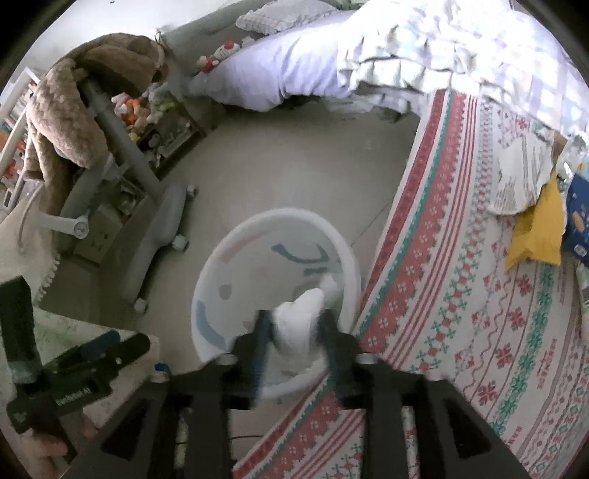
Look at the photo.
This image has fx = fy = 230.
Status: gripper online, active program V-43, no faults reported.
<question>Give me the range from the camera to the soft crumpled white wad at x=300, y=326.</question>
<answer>Approx. 10.8 cm.</answer>
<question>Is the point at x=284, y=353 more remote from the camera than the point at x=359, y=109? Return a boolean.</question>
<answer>False</answer>
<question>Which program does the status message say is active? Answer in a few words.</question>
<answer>Program V-43</answer>
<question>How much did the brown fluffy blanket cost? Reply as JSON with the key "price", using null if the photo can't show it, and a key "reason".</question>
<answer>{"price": null, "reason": "The photo doesn't show what the blanket cost."}</answer>
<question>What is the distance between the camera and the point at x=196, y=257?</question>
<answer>Approx. 73.5 cm.</answer>
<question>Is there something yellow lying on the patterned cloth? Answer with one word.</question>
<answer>Yes</answer>
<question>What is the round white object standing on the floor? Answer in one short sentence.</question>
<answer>It is a white plastic tub or basin.</answer>
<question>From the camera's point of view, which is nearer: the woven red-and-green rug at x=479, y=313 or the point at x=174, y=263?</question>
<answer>The woven red-and-green rug at x=479, y=313.</answer>
